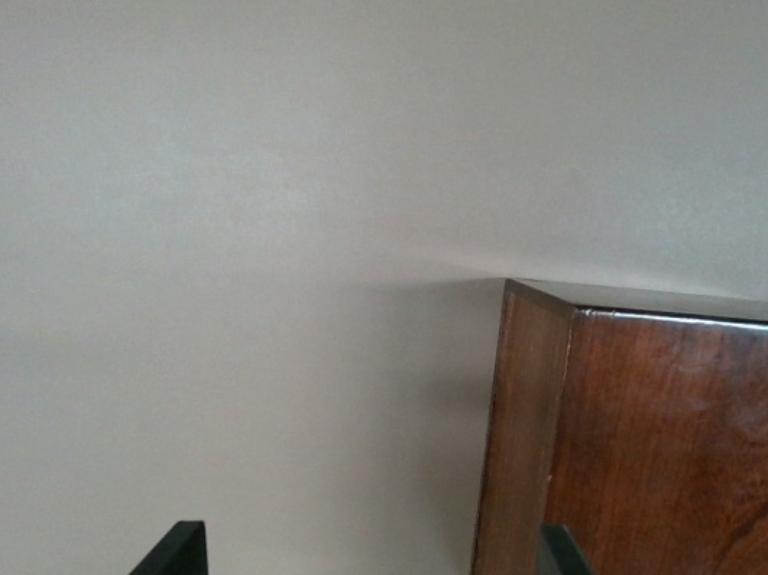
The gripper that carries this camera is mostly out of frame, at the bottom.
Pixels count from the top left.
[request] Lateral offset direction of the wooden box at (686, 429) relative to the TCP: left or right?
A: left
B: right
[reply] B
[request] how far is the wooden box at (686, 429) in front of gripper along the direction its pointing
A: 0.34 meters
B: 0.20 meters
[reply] B
